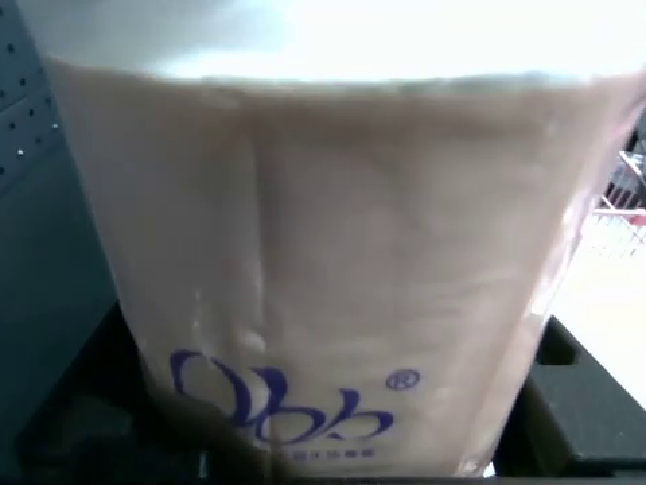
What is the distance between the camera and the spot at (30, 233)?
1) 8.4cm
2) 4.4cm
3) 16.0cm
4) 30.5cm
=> 4
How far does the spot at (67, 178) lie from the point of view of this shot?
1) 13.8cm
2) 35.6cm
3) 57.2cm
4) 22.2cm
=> 2
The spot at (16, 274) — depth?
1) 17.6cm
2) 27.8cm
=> 2
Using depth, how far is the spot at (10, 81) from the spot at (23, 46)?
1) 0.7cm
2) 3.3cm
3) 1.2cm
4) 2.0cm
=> 2
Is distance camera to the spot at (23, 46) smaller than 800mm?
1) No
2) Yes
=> 2
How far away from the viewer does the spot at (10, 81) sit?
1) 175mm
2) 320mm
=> 2
